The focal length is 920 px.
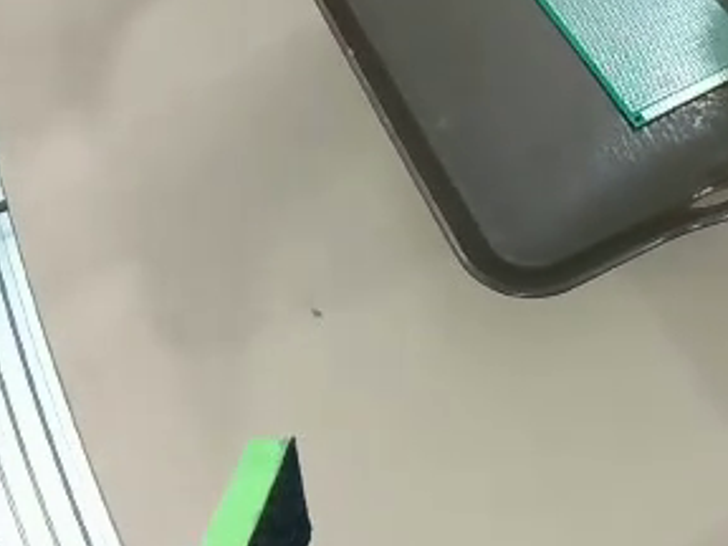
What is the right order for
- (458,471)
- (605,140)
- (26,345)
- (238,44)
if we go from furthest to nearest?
(26,345)
(238,44)
(458,471)
(605,140)

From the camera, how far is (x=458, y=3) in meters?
0.49

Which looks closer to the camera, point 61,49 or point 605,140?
point 605,140

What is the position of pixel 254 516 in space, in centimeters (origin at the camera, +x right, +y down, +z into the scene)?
(-1.7, 3.5, 12.9)

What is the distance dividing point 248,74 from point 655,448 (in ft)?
1.31

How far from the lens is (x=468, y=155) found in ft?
1.49

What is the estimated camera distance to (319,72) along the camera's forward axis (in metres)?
0.67

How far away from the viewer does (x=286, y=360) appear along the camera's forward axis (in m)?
0.60

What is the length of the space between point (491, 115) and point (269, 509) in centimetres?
35.7

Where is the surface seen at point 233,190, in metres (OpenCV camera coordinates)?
(-0.095, -0.058, 0.648)

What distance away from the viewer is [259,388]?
1.956ft

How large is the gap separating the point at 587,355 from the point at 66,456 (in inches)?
17.98

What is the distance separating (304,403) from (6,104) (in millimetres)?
366

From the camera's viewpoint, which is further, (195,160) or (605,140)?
(195,160)

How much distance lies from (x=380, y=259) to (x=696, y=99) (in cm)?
24.3

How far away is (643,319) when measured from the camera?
0.56m

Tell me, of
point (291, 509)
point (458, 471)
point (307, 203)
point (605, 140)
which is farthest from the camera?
point (307, 203)

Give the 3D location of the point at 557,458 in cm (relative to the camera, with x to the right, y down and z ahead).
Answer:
(11.7, 11.6, 54.4)

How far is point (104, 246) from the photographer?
2.143 feet

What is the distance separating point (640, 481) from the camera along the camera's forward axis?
530 millimetres

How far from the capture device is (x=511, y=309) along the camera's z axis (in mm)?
582

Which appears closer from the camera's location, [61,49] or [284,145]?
[284,145]

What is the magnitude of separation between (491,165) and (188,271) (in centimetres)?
26.9
